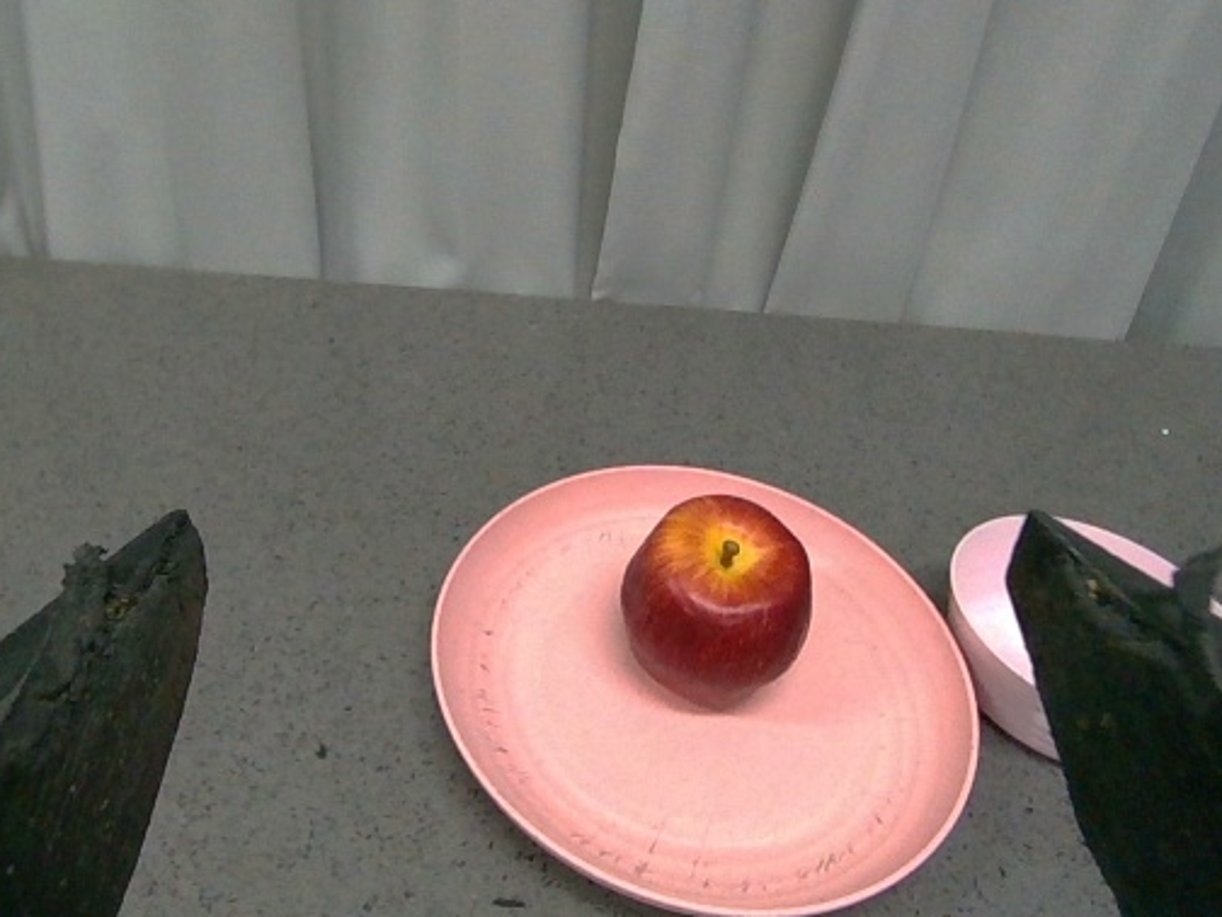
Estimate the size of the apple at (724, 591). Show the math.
Actual size ≈ 8.3 cm
Edges: (662, 685), (774, 518)
Size in the image = √((774 - 662)² + (685 - 518)²) = 201 px
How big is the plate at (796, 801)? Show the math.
Actual size ≈ 22.4 cm
Edges: (455, 568), (956, 818)
Size in the image = √((956 - 455)² + (818 - 568)²) = 560 px
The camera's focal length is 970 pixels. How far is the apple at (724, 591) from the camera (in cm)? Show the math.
Depth = focal length · actual size / size in the image = 970 · 8.3 / 201 = 40.1 cm
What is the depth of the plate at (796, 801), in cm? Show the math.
Depth = focal length · actual size / size in the image = 970 · 22.4 / 560 = 38.8 cm
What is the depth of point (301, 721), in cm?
40.7
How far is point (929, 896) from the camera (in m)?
0.358
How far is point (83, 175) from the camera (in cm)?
70.3
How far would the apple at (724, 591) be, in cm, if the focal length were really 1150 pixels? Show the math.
Depth = focal length · actual size / size in the image = 1150 · 8.3 / 201 = 47.5 cm
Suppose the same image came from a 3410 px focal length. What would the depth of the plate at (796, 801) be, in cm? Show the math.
Depth = focal length · actual size / size in the image = 3410 · 22.4 / 560 = 136.4 cm
